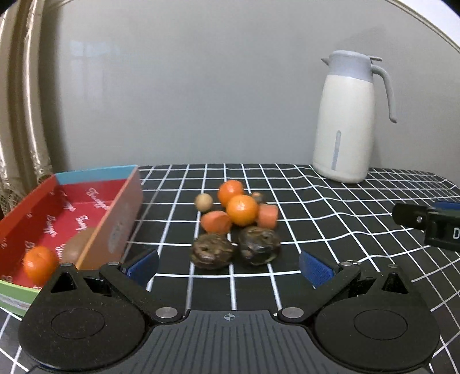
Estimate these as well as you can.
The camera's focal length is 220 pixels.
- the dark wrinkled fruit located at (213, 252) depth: 19 cm
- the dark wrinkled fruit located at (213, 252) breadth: 4 cm
